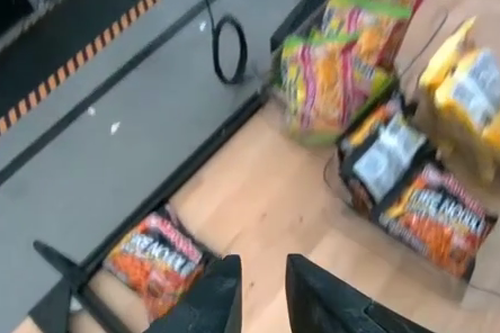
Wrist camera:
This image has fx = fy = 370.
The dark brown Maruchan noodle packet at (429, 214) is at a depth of 17 in.
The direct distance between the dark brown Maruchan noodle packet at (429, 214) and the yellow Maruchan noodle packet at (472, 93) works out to 7 in.
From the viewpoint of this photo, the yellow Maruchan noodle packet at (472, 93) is 18 in away.
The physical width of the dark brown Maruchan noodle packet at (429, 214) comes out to 5 in.
